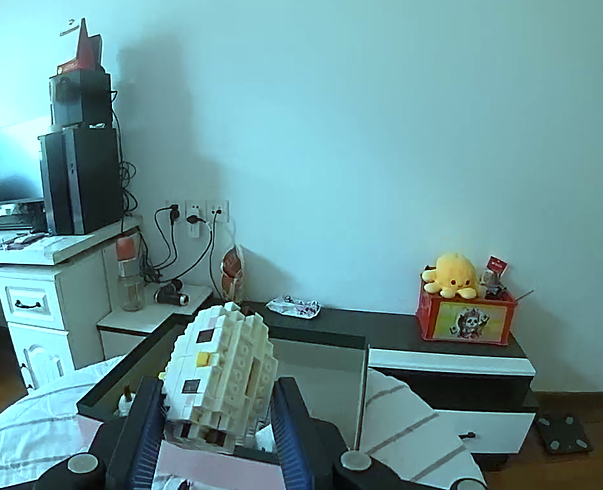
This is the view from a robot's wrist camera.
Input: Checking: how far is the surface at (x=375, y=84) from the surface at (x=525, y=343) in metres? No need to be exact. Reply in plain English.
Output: Close to 1.1 m.
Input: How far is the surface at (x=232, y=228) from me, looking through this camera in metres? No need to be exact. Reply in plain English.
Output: Somewhere near 1.5 m.
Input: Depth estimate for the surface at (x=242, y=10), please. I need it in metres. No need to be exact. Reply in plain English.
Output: About 1.3 m from the camera.
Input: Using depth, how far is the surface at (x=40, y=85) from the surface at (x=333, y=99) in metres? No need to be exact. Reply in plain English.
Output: 1.3 m
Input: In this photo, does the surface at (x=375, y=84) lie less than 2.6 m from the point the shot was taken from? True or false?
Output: true
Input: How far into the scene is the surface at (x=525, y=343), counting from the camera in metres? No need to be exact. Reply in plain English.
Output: Around 1.4 m.
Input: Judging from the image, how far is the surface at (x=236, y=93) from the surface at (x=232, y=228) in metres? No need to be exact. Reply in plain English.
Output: Best guess: 0.5 m.
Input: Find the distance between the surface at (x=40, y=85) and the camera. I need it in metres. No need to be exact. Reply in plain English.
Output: Looks like 1.4 m.
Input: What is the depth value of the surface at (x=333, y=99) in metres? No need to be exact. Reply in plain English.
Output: About 1.3 m.
